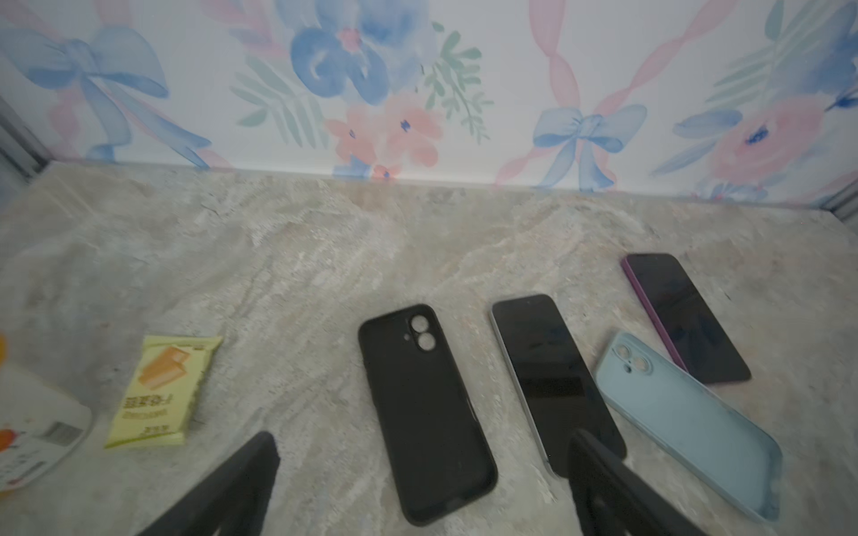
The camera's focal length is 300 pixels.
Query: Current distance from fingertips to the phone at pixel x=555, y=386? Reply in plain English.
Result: Close to 21.4 cm.
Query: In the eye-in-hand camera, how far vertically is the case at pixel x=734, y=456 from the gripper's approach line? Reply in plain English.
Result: Roughly 15.7 cm down.
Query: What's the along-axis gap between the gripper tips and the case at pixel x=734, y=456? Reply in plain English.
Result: About 9.9 cm.
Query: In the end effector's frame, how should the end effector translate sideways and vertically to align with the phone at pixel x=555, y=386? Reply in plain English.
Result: The sideways and vertical offset from the gripper's axis to the phone at pixel x=555, y=386 is 12.2 cm to the right and 11.4 cm down.
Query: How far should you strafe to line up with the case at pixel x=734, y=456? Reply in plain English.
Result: Roughly 27.0 cm to the right for the case at pixel x=734, y=456.
